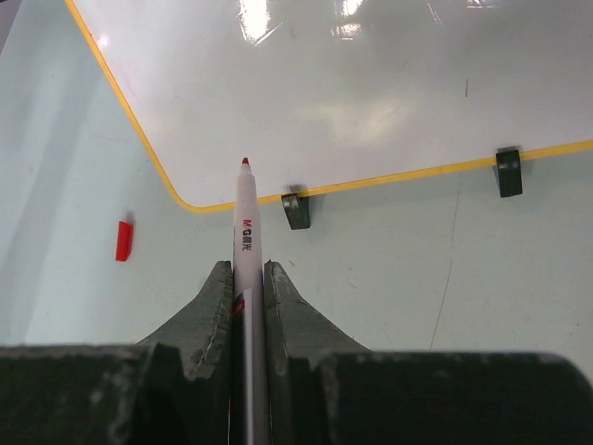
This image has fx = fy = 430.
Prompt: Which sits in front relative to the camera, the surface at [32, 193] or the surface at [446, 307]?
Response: The surface at [446, 307] is in front.

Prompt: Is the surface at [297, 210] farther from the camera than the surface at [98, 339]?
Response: nope

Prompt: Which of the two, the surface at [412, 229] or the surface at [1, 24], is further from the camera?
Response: My answer is the surface at [1, 24].

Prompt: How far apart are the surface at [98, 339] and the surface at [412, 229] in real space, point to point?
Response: I'd say 32.5cm.

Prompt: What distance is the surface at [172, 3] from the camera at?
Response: About 27.8cm.

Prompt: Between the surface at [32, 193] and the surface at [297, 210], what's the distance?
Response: Just about 37.0cm.

